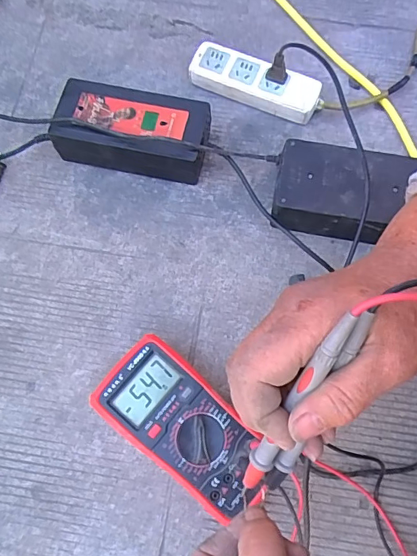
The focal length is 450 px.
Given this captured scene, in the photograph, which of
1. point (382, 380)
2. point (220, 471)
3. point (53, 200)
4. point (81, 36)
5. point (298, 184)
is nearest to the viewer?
point (382, 380)

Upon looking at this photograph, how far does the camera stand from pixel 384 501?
439mm

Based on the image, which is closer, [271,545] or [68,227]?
[271,545]

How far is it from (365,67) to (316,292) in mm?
524

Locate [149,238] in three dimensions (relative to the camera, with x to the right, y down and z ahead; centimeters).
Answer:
(-7.1, -4.7, 53.0)

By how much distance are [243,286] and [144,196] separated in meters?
0.17

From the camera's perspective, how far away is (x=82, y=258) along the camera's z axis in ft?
1.71

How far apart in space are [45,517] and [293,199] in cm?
40.8

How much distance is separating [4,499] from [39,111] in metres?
0.46

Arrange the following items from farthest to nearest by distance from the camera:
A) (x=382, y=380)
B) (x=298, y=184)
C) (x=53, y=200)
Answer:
(x=53, y=200) > (x=298, y=184) > (x=382, y=380)

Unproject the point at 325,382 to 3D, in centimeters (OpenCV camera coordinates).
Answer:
(5.6, 5.0, 21.1)

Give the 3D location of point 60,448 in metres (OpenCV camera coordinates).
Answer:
(-0.151, 0.174, 0.454)

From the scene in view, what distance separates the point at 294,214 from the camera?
48.9 centimetres

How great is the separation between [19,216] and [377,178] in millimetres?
418

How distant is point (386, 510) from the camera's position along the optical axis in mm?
437

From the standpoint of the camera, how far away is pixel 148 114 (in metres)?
0.52

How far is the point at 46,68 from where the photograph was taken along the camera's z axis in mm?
609

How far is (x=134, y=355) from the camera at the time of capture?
43.1 centimetres

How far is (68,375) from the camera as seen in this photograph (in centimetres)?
47.7

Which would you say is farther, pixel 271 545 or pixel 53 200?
pixel 53 200

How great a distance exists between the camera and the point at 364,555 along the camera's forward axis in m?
0.42

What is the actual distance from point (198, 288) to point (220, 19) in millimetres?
404

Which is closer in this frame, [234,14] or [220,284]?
[220,284]
